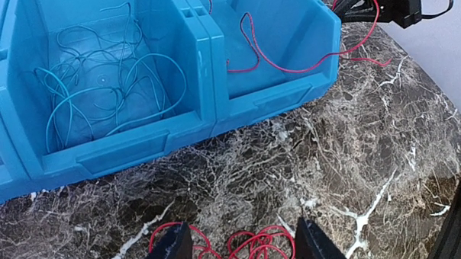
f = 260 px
Q1. Give the straight-line distance between the blue bin at (298, 29) and the tool tip. No need to be exact. Tell me briefly.
A1. Estimated at 0.25 m.

